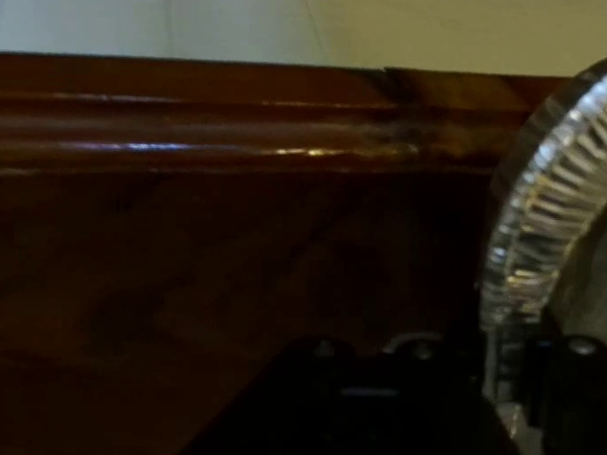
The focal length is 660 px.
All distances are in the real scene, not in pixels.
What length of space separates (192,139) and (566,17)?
0.393 meters

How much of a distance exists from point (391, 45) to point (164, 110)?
0.846 ft

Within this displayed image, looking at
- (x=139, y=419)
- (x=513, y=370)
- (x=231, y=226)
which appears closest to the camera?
(x=513, y=370)

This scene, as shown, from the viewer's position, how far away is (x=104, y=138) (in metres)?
0.186

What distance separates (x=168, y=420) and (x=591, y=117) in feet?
0.738

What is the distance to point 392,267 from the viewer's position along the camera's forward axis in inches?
9.37

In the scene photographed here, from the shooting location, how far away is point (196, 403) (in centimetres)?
28.0

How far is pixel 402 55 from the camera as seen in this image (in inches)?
16.06

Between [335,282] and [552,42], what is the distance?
0.312 m

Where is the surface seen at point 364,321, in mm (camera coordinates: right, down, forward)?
(24, 37, 258)

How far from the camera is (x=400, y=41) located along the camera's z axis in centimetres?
41.9

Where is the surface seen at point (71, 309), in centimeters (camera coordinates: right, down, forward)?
(-7.5, 2.7, 22.4)

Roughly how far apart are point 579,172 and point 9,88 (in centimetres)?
14.7

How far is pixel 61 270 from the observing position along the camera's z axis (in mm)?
211

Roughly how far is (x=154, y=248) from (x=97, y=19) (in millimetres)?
219

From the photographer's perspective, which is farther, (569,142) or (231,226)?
(231,226)

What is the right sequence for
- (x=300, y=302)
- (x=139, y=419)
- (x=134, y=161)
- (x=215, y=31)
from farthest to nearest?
(x=215, y=31)
(x=139, y=419)
(x=300, y=302)
(x=134, y=161)

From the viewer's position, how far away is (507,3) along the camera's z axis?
0.480m

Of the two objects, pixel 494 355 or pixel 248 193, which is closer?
pixel 494 355

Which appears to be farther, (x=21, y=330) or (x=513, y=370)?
(x=21, y=330)

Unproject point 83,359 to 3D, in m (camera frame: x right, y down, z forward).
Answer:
(-0.078, 0.048, 0.245)

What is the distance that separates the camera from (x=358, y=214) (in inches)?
8.49

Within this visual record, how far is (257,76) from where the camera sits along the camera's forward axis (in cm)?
20.3
